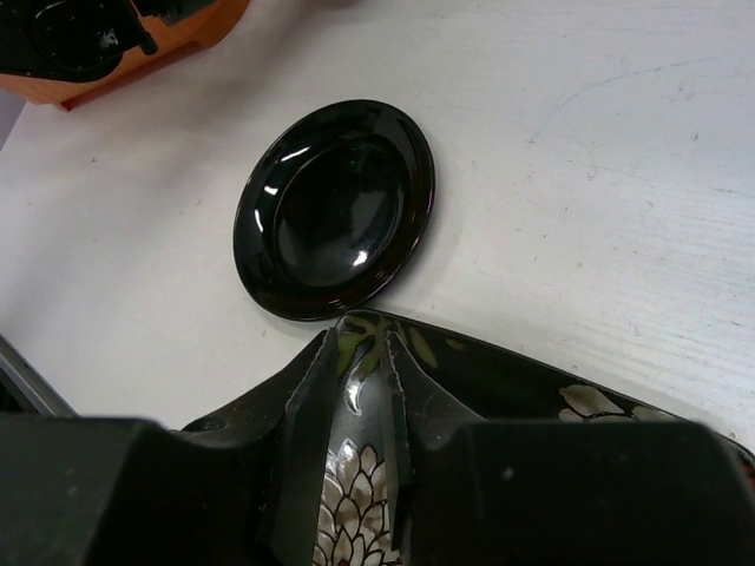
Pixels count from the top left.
How much left-right adjustment before the fingers are lined up with the plate located at 336,203?
A. right 2.2 centimetres
B. left 2.2 centimetres
B.
What is the depth value of the plate located at 336,203?
A. 52.6 centimetres
B. 30.3 centimetres
C. 91.5 centimetres
D. 158.9 centimetres
B.
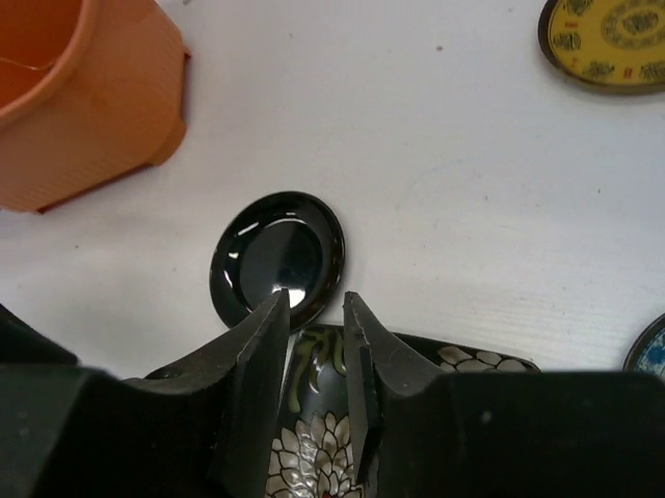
How much left-right adjustment before the fingers are lined up with the yellow plate located at 606,44?
A. left 23.4 centimetres
B. right 23.4 centimetres
B.
What is the depth value of the yellow plate located at 606,44?
A. 33.7 centimetres
B. 64.3 centimetres
A.
